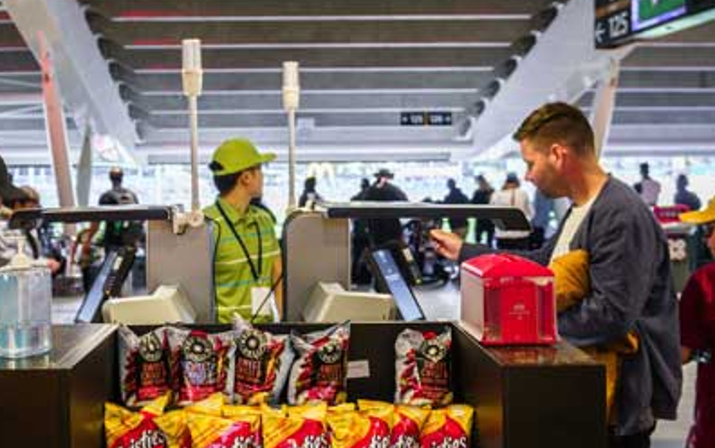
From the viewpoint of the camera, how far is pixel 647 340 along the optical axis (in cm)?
240

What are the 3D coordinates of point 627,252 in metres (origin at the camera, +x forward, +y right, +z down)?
(2.25, 0.63, 0.07)

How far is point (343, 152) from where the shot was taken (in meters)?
18.4

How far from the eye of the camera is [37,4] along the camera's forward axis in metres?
9.20

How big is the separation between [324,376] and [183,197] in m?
18.3

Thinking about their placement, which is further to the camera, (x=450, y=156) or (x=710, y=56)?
(x=450, y=156)

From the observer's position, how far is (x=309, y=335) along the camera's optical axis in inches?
82.3

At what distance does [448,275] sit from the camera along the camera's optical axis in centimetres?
1380

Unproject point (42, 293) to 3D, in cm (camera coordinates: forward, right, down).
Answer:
(172, -59, 13)

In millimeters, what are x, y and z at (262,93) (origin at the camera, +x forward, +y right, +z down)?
(14532, -1474, -2030)

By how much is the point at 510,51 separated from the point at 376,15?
2.80 meters

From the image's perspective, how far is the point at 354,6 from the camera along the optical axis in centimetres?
1130

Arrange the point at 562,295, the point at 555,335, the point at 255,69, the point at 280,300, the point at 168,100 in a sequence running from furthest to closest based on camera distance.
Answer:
the point at 168,100, the point at 255,69, the point at 280,300, the point at 562,295, the point at 555,335

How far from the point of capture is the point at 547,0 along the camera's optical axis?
11.6 meters

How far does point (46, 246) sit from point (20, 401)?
35.3ft

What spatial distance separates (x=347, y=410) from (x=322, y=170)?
17.3 meters

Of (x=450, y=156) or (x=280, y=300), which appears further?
(x=450, y=156)

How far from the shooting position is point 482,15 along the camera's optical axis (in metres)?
11.8

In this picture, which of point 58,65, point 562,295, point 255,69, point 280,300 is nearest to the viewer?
point 562,295

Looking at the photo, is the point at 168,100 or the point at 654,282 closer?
the point at 654,282

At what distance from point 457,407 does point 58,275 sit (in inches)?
448

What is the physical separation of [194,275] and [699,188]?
55.8 feet

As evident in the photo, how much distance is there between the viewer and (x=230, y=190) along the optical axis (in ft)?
11.9
